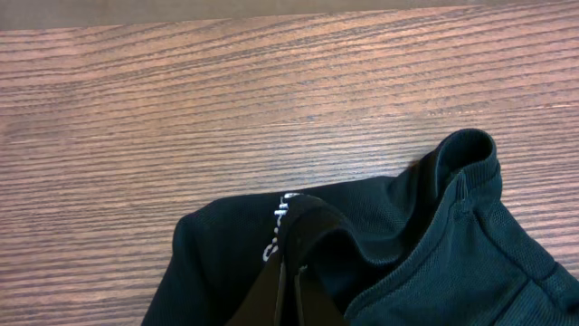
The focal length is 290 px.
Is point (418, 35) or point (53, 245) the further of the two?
point (418, 35)

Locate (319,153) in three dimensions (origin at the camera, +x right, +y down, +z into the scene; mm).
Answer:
(16, -6, 159)

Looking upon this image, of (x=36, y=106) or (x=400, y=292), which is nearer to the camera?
(x=400, y=292)

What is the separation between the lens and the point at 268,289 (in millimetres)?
68

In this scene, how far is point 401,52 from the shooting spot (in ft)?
0.61

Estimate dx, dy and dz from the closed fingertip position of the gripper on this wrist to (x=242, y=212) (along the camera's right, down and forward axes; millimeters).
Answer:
(-21, -12, 40)

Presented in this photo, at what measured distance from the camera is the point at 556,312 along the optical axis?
0.393ft

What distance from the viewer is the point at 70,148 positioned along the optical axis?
0.16 metres

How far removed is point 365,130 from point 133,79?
0.469 ft

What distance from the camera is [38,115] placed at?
170mm

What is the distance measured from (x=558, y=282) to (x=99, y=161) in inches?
8.81

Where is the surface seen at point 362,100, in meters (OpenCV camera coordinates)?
(0.042, -0.037, 0.172)

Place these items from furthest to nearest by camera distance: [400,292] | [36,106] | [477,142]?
[36,106], [477,142], [400,292]

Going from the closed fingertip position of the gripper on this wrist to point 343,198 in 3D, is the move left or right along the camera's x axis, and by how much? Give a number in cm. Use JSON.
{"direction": "right", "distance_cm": 2.6}

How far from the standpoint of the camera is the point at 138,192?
151mm

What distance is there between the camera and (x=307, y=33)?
0.632 ft

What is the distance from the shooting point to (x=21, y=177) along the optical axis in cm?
15.5

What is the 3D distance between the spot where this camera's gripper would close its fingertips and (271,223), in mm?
39

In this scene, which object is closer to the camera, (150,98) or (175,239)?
(175,239)

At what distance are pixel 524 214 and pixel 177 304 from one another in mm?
169

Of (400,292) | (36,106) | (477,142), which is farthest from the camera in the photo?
(36,106)

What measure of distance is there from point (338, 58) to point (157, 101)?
0.371 ft

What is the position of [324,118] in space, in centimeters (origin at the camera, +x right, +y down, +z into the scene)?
(1.9, -2.6, 16.7)

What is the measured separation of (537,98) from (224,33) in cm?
19.7

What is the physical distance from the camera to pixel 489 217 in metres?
0.13

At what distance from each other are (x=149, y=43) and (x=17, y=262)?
0.14 metres

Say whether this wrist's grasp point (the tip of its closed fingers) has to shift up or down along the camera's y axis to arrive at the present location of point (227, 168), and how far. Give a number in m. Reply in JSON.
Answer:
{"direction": "up", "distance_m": 0.031}
